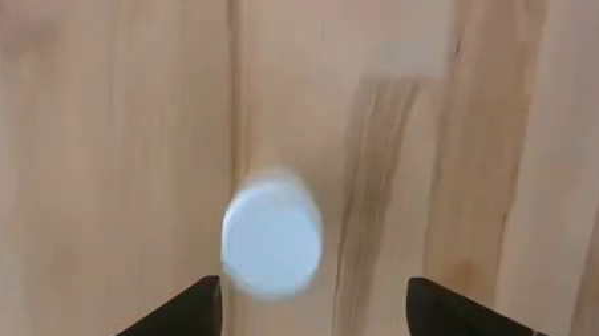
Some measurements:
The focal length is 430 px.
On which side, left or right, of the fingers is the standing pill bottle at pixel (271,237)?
Left

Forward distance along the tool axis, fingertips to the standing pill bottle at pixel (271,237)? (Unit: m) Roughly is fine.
0.10 metres

